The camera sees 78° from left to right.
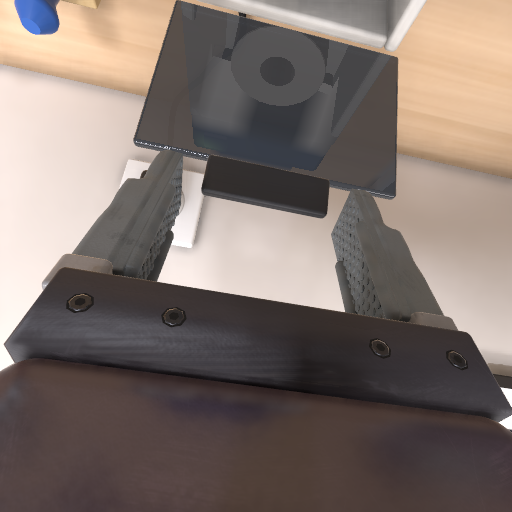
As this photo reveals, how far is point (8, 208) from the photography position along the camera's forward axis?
0.301m

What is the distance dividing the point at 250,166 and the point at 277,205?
0.023 metres

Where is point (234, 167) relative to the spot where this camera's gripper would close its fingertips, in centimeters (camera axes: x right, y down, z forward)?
(-1.4, -1.3, -0.5)

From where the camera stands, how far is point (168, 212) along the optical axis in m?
0.126

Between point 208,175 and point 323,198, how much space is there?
0.055 metres

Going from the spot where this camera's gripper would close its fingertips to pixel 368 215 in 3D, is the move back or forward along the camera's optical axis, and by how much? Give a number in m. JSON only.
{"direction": "back", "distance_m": 0.022}

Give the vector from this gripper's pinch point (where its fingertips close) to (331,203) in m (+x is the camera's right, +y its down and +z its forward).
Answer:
(0.082, -0.031, 0.206)

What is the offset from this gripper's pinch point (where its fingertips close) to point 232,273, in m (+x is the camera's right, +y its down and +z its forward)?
(-0.027, 0.046, 0.164)

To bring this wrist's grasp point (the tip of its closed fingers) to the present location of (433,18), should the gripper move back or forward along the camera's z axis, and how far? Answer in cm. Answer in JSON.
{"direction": "forward", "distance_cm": 9.4}

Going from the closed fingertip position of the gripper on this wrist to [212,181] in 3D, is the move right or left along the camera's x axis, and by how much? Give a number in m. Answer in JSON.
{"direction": "left", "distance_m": 0.023}

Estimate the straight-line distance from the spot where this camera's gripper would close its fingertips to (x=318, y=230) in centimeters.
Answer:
20.4

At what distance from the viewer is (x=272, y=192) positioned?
0.145 meters

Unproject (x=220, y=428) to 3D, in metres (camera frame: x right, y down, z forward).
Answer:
(-0.005, 0.026, 0.048)

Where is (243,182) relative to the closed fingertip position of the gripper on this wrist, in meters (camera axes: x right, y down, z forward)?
(-0.009, -0.006, -0.006)

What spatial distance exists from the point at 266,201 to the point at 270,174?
14 millimetres

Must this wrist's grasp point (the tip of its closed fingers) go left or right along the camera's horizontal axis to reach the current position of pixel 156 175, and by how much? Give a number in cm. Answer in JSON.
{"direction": "left", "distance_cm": 4.1}

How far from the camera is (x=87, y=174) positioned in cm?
32.3

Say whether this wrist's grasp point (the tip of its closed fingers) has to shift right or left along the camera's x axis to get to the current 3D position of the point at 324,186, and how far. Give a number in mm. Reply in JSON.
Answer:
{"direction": "right", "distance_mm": 29}

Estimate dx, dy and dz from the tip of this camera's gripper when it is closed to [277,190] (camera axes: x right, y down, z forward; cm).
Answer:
(0.6, -0.2, -0.5)

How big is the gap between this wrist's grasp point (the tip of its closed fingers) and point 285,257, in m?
0.182
